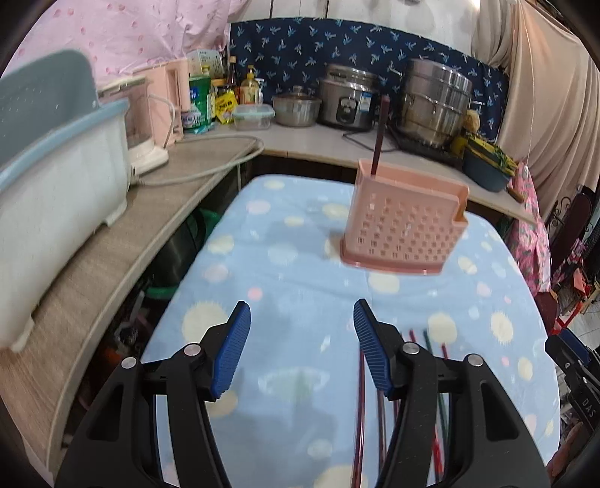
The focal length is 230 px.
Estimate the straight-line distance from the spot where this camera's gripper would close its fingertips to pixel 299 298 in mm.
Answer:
168

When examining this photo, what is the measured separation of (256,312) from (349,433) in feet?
0.596

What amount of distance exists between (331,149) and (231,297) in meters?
0.519

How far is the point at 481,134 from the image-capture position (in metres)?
0.777

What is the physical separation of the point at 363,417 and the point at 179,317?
0.246 m

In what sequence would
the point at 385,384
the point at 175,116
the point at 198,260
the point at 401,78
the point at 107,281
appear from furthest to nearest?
the point at 401,78, the point at 175,116, the point at 198,260, the point at 107,281, the point at 385,384

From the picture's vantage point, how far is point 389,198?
10.41 inches

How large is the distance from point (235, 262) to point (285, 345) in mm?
147

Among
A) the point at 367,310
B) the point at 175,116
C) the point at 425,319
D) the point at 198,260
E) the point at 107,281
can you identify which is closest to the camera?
the point at 367,310

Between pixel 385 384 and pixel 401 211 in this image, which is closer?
pixel 385 384

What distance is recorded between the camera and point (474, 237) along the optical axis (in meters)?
0.435

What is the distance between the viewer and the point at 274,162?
63.5 cm

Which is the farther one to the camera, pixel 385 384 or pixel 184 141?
pixel 184 141

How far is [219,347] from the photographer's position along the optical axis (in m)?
0.078

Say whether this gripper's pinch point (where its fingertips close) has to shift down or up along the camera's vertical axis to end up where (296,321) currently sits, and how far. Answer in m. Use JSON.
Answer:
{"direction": "down", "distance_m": 0.060}

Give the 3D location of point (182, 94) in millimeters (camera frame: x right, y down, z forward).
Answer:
(-303, -380, 439)

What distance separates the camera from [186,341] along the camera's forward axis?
23.2 cm

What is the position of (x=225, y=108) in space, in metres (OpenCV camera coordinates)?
(-0.305, -0.545, 0.784)

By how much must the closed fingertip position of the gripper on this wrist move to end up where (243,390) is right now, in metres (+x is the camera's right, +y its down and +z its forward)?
(-0.059, 0.119, 0.070)

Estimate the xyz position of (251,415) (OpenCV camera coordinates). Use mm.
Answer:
(-50, 173, 181)

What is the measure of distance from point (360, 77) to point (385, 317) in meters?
0.807

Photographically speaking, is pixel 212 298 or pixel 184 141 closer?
pixel 212 298

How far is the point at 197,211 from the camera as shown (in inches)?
23.31

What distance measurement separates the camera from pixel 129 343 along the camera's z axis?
0.406m

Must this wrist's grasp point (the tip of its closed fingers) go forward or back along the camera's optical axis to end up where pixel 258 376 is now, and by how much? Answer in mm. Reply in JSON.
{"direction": "forward", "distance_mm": 83}

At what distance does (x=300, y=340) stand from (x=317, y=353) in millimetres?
25

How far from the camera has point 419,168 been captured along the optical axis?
0.623m
